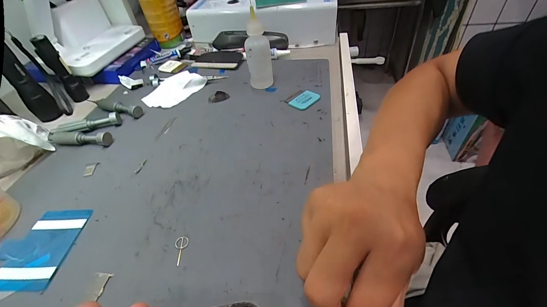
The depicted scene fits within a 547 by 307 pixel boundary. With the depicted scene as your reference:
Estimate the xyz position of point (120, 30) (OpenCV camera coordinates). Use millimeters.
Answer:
(-302, -244, 509)

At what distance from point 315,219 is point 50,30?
54.3 cm

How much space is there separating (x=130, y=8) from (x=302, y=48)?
376 millimetres

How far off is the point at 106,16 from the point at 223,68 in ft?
0.98

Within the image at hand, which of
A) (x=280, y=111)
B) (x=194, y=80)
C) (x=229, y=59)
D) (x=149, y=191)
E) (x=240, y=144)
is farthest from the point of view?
(x=229, y=59)

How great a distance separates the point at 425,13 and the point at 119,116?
146.9 cm

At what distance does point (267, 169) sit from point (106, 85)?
1.238 ft

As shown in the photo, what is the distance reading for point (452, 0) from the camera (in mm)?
1158

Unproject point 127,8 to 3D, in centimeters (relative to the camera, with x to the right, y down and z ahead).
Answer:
(-30.3, -30.3, 53.8)

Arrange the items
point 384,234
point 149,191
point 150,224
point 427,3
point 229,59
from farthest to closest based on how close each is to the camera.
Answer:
point 427,3
point 229,59
point 149,191
point 150,224
point 384,234

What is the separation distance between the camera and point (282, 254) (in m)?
0.20

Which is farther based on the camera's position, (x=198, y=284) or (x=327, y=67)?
(x=327, y=67)

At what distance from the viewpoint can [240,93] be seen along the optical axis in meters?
0.38

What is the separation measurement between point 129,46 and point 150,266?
1.511ft

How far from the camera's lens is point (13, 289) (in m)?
0.20

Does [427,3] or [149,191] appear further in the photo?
[427,3]

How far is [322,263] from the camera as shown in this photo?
0.477 feet

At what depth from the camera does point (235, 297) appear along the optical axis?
0.18 meters

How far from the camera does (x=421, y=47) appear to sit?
4.778 feet

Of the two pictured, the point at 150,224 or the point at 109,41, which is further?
the point at 109,41

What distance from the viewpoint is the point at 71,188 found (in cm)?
27.8

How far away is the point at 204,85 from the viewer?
0.41 metres

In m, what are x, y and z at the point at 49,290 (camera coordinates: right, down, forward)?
(-0.174, 0.106, 0.200)
